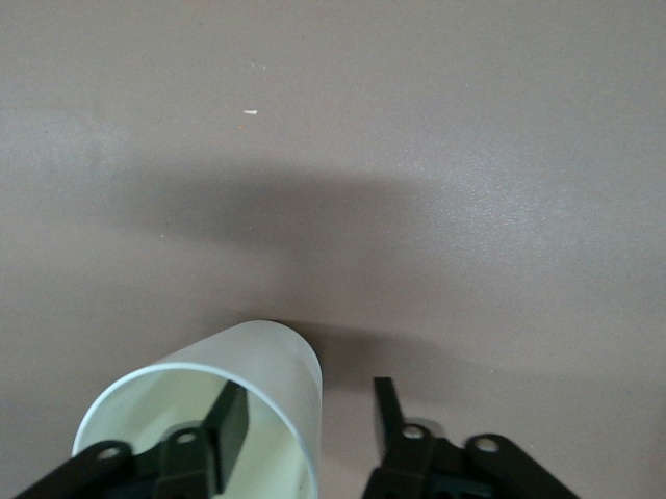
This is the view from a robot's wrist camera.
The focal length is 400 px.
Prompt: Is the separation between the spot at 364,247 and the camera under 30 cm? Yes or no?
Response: Yes.

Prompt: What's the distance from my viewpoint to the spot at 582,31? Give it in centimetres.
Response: 16.6 cm or so.

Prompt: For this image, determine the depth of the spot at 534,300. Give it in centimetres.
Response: That's 17.9 cm.

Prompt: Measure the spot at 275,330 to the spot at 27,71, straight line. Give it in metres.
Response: Around 0.173 m, point to point.

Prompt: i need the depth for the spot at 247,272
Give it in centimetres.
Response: The depth is 19.2 cm.

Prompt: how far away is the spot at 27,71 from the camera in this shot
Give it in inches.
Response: Maybe 7.6 in.

